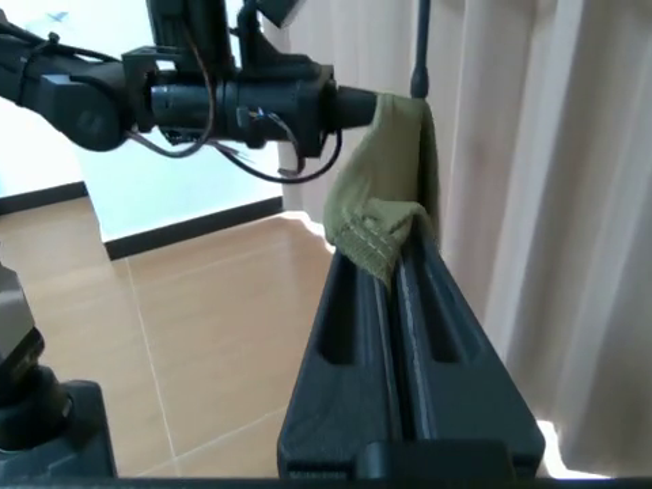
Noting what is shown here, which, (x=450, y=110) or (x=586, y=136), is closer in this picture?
(x=586, y=136)

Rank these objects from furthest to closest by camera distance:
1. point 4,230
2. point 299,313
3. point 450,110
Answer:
point 4,230 → point 299,313 → point 450,110

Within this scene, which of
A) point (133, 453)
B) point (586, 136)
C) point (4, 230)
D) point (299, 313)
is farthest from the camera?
point (4, 230)

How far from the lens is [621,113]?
662 mm

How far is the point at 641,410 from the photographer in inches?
31.16

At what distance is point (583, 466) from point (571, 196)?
611 mm

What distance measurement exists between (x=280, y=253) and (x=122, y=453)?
96.6cm

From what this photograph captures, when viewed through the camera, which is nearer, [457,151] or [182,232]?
[457,151]

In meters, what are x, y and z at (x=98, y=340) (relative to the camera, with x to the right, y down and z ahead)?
(-0.777, 0.330, 1.563)

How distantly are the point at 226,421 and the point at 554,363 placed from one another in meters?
0.848

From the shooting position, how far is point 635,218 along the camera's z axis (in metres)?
0.647

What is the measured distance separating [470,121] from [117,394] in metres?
1.236

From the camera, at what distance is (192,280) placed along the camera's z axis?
5.961ft

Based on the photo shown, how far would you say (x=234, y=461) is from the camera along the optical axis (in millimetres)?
1109

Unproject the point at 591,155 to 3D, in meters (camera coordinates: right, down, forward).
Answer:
(0.454, -0.151, 0.727)

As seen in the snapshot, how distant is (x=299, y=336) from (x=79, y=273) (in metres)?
1.087

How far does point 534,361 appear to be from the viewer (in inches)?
38.43

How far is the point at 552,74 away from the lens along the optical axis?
26.21 inches

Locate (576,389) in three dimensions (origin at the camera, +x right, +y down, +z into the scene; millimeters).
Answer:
(512, 295, 869)

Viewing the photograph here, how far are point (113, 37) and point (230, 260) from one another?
0.952 m

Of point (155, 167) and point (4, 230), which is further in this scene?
point (4, 230)

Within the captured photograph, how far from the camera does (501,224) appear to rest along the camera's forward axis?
1.017 meters

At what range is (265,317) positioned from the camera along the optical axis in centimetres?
157.5
